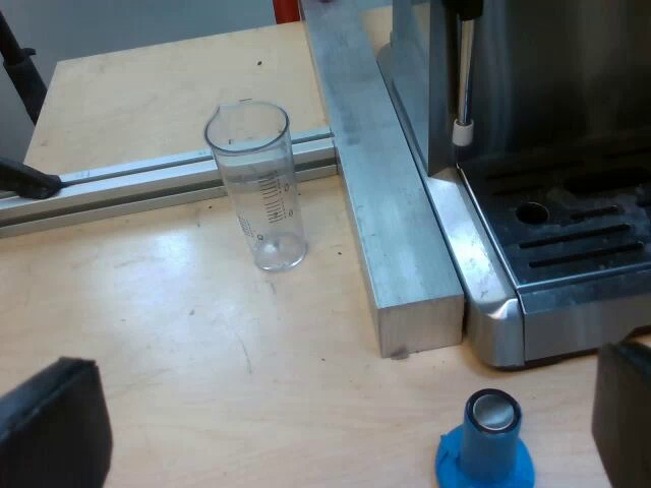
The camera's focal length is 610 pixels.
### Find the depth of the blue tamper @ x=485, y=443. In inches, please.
11.1 inches.

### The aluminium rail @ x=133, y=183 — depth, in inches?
19.6 inches.

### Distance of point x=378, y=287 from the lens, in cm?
36.3 centimeters.

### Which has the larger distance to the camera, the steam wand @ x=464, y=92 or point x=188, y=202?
Point x=188, y=202.

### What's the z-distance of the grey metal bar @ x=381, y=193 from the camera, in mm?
418 millimeters.

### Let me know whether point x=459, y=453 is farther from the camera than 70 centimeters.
No.

